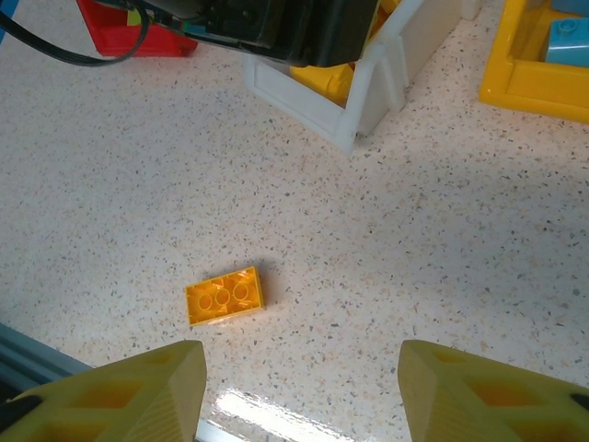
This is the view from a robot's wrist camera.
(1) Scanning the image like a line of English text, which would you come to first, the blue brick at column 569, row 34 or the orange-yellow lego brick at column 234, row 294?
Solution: the orange-yellow lego brick
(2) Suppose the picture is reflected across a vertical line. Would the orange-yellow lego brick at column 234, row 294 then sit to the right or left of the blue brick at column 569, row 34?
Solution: right
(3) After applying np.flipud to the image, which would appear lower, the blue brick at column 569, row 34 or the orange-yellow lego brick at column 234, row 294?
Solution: the blue brick
